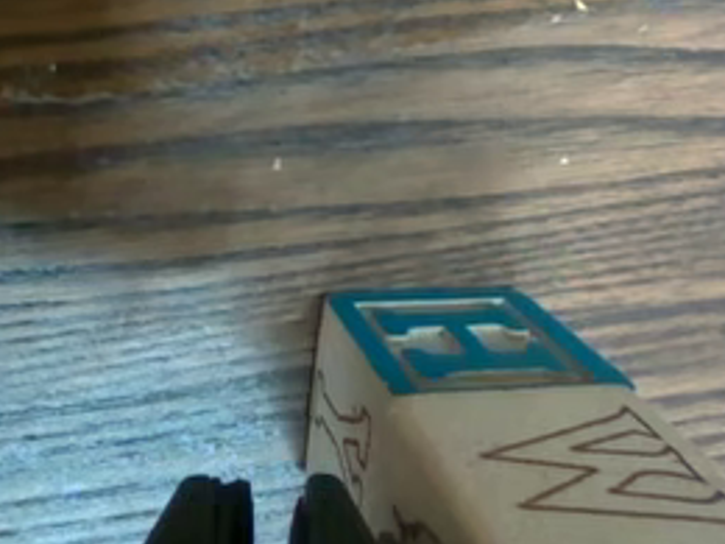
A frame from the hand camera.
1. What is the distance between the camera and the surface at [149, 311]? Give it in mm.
Roughly 118 mm from the viewpoint.
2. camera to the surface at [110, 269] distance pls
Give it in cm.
11.4 cm or so.
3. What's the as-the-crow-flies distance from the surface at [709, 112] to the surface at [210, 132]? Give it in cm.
About 7.1 cm, straight-line.
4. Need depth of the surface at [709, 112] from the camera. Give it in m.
Estimated at 0.134 m.
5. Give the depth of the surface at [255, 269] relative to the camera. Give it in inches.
Roughly 4.8 in from the viewpoint.
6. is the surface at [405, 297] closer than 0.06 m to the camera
no
